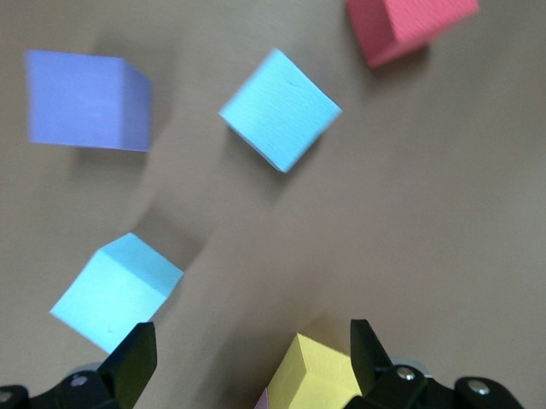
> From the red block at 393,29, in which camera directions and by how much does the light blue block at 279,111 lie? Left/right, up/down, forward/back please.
Left 3.1 inches, then down 2.2 inches, then forward 0.1 inches.
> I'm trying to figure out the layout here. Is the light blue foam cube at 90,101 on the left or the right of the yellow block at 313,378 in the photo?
Left.
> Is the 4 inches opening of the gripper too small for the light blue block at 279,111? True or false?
False.
